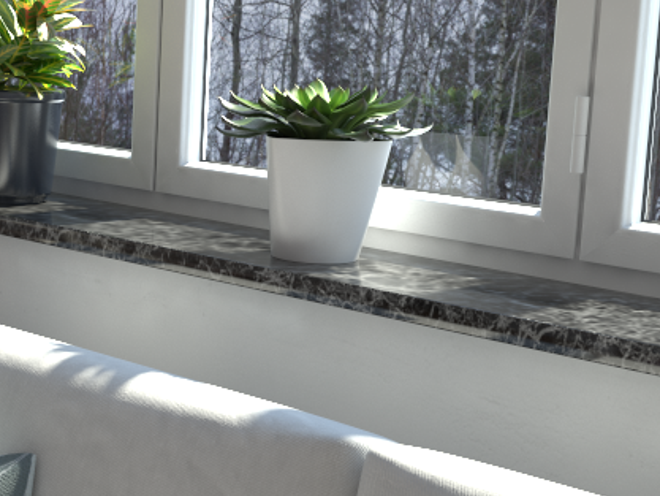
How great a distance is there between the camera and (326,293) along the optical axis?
67.6 inches

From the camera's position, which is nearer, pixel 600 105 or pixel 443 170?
pixel 600 105

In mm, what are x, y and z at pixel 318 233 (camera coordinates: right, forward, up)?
(-15, 1818, 18)

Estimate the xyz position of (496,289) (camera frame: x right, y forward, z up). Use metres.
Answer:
(0.20, 1.72, -0.05)

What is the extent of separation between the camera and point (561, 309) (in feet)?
5.29

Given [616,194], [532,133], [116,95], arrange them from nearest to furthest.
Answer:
[616,194]
[532,133]
[116,95]

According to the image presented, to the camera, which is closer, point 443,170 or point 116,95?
point 443,170

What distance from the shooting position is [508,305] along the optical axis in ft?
5.32

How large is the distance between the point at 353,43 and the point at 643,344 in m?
0.74

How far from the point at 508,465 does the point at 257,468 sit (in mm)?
347

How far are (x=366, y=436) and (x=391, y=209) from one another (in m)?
0.60

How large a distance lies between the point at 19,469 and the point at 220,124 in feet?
2.68

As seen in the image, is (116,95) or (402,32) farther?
(116,95)

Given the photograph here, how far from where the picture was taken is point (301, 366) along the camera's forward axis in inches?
70.7

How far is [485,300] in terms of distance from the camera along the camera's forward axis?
1641 millimetres

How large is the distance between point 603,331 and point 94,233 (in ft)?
2.59

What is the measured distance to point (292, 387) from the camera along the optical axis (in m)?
1.81

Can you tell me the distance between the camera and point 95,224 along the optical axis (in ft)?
6.77

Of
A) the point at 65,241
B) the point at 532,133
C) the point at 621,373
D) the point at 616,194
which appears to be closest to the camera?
the point at 621,373

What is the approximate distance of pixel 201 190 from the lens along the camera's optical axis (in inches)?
85.9

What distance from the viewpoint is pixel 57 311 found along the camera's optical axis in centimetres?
209

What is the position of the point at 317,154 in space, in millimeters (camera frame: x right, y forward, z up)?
(-17, 1793, 119)

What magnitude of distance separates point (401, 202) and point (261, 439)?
2.00ft
